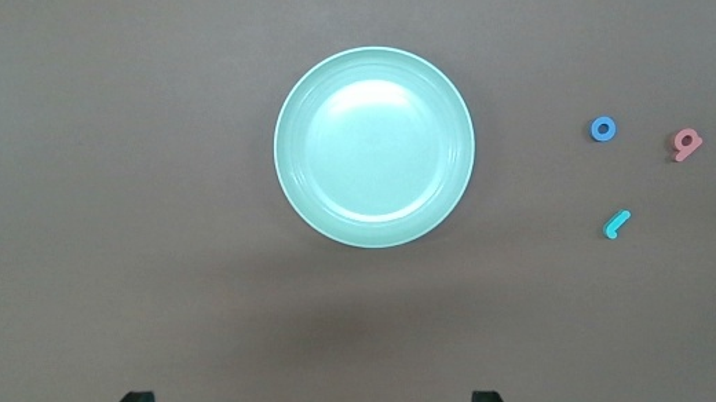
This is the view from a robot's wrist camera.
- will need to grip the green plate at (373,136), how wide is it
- 19.7 cm
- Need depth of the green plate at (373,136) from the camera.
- 54.5 cm
